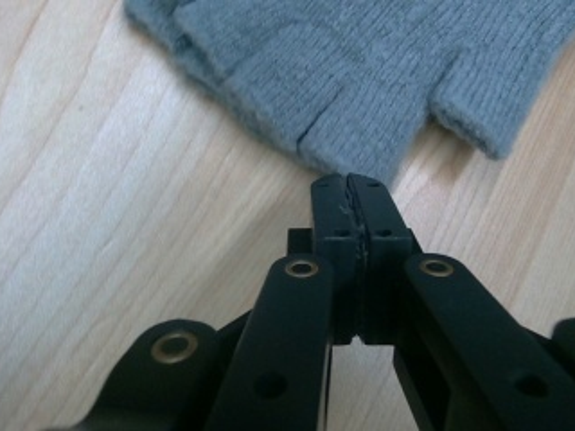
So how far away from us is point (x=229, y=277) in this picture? about 0.107 m
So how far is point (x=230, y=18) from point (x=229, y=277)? about 0.074 m
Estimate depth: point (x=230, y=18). about 0.113 m
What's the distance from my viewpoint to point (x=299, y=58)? about 0.114 m
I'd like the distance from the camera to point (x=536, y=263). about 0.121 m
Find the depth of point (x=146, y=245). about 0.106 m
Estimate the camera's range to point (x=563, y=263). about 0.122 m
